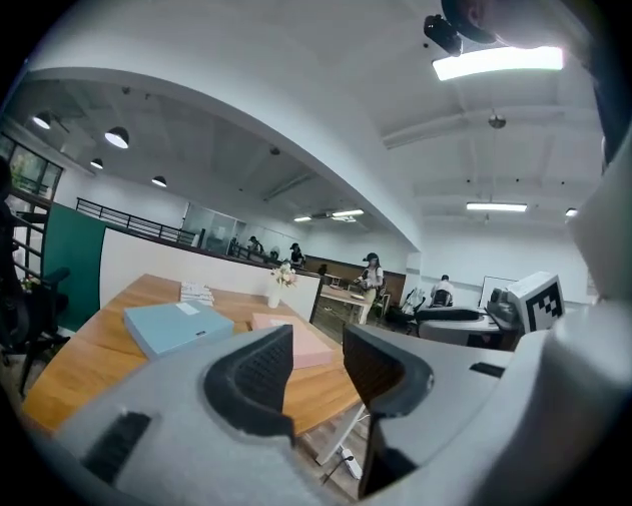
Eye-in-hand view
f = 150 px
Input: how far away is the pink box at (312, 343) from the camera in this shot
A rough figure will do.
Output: 0.5 m.
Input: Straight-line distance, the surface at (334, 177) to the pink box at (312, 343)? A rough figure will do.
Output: 1.7 m.
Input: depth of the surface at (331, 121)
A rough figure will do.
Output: 1.5 m.
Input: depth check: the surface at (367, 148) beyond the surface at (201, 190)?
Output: No.
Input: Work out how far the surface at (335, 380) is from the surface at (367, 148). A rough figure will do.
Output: 2.6 m.
